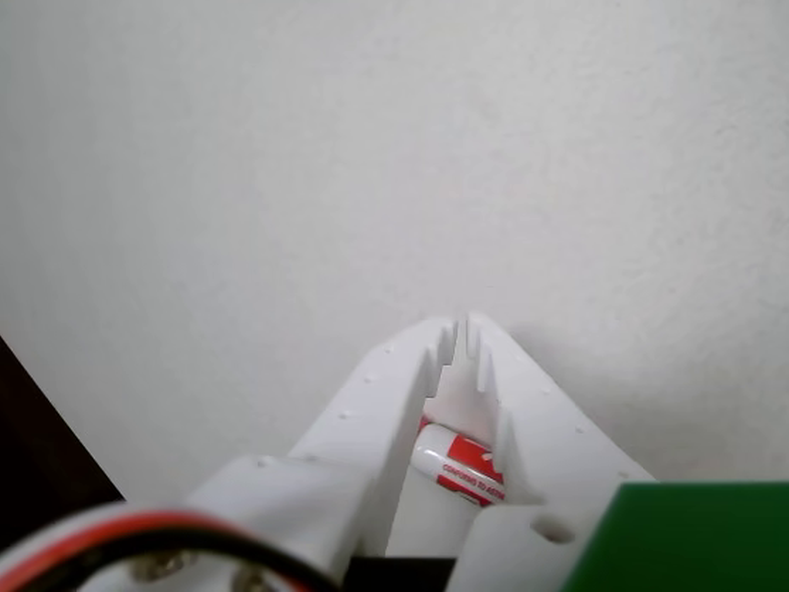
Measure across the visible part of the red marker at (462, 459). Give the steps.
True span ≈ 1.8 cm
Endpoints: (447, 489), (473, 440)
Span in the image = √((473 - 447)² + (489 - 440)²) = 55 px
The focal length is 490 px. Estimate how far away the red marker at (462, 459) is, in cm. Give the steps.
Depth = focal length × true span / span in the image = 490 × 1.8 / 55 = 16.0 cm
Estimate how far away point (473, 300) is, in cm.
16.9
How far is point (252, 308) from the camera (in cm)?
20.5
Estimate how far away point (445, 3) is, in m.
0.156
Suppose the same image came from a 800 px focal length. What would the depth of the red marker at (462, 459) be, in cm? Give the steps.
Depth = focal length × true span / span in the image = 800 × 1.8 / 55 = 26.2 cm
